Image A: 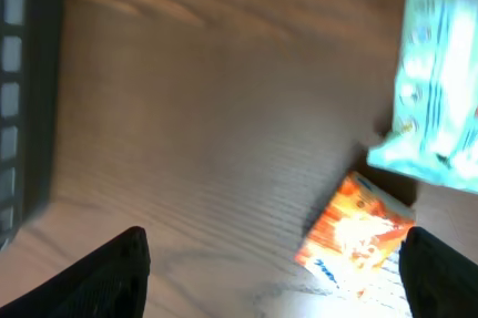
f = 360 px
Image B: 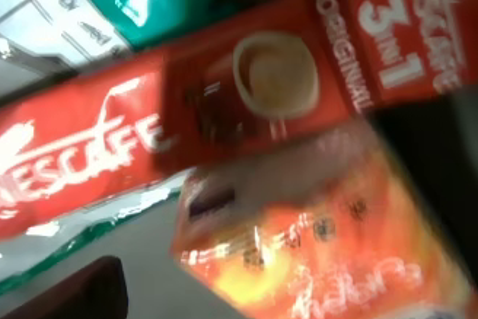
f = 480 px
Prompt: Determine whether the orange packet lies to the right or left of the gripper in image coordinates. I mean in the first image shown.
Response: right

